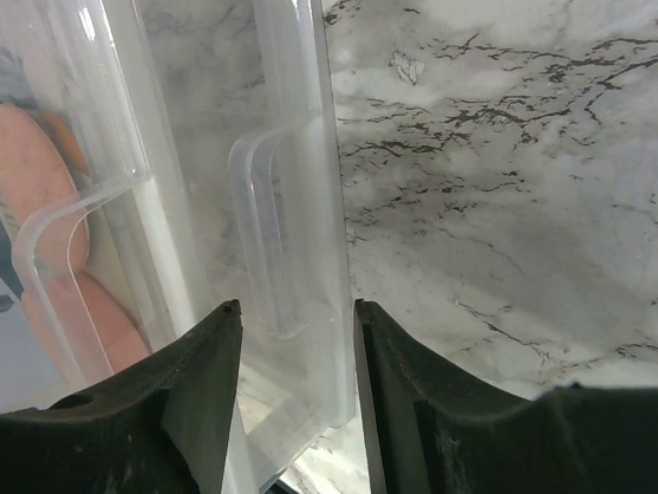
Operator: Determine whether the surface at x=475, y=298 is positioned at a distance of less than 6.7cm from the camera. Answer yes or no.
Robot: No
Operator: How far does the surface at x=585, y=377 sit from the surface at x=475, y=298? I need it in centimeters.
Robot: ~4.0cm
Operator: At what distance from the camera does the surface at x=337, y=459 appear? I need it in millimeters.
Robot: ~267mm
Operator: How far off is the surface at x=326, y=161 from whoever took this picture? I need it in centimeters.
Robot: ~17.2cm
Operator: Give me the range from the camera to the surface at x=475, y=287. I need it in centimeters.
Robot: ~15.5cm
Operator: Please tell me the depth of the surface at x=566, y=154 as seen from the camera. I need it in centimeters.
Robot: ~11.9cm
